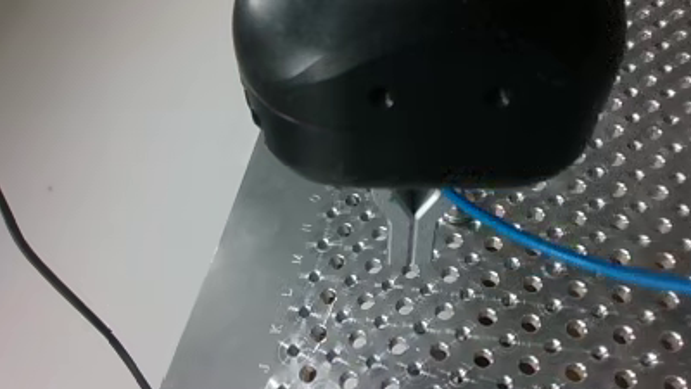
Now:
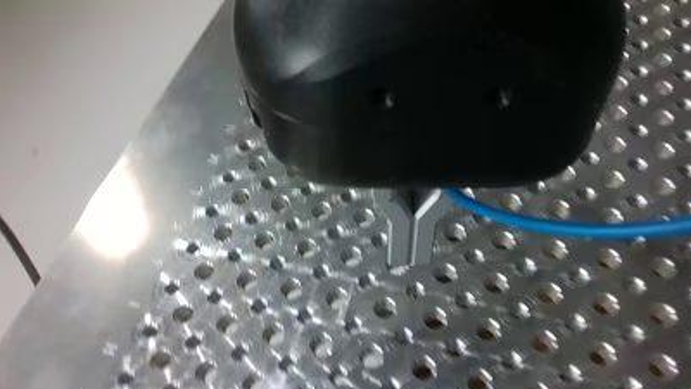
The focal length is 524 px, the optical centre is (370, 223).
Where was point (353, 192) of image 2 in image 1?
[430, 286]
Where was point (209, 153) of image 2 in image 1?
[292, 253]
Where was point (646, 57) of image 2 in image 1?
[681, 135]
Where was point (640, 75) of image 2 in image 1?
[676, 153]
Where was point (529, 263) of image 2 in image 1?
[601, 348]
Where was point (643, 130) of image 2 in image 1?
[686, 209]
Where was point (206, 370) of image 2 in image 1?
out of view
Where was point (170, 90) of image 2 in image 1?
[243, 191]
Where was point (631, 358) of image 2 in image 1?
out of view
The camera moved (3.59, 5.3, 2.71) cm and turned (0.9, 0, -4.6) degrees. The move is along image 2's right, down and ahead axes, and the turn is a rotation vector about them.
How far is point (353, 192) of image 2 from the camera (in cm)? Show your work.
In image 1: (430, 286)
Lens distortion: small
Without the rotation = (430, 286) rotated by (-0.9, 0, 4.6) degrees = (425, 299)
Shift in y = 299 - 192 = 107 px
Pixels from centre = 299 - 223 = 76 px
Depth = (focal length × move down - pixels from centre × move ahead) / shift = (524 × 5.3 - 76 × 2.71) / 107 = (2777.2 - 205.96) / 107 = 2571.24 / 107 = 24.0 cm
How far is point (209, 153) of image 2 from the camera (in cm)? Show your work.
In image 1: (292, 253)
Lens distortion: small
Without the rotation = (292, 253) rotated by (-0.9, 0, 4.6) degrees = (289, 255)
Shift in y = 255 - 153 = 102 px
Pixels from centre = 255 - 223 = 32 px
Depth = (focal length × move down - pixels from centre × move ahead) / shift = (524 × 5.3 - 32 × 2.71) / 102 = (2777.2 - 86.72) / 102 = 2690.48 / 102 = 26.4 cm
